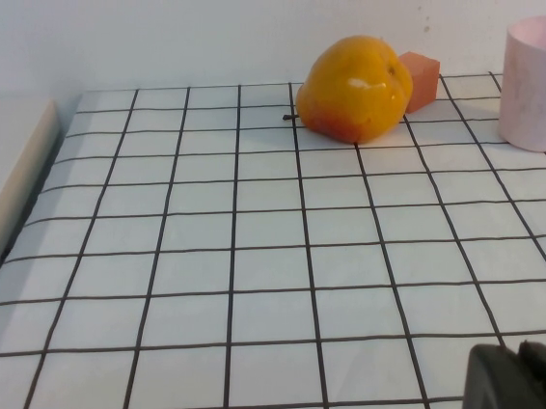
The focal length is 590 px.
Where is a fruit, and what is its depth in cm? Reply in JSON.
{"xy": [354, 95], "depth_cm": 44.4}
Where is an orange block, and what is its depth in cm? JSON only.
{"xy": [424, 68], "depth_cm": 51.5}
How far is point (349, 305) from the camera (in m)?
0.344
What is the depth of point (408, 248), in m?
0.383
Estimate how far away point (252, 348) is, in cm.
32.1
